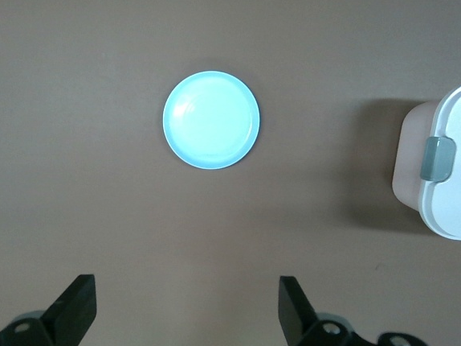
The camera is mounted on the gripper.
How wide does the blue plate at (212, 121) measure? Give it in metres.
Looks like 0.187 m.
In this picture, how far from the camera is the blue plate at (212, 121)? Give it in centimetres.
Around 60.7 cm.
